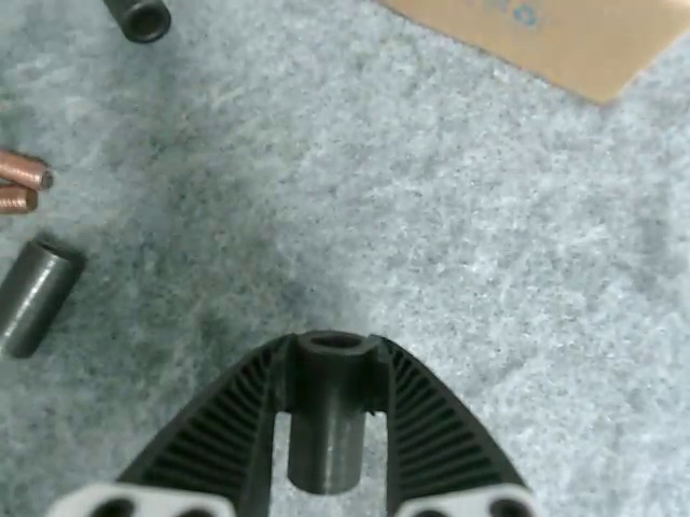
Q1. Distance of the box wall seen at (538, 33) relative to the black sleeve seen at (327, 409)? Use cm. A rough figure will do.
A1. 13

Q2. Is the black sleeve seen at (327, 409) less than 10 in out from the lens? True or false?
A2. true

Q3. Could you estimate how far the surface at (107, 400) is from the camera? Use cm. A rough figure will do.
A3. 15

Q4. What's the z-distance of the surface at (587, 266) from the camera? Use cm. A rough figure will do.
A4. 16

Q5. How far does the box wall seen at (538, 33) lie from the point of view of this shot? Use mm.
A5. 154

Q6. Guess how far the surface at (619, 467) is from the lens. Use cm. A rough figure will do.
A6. 15

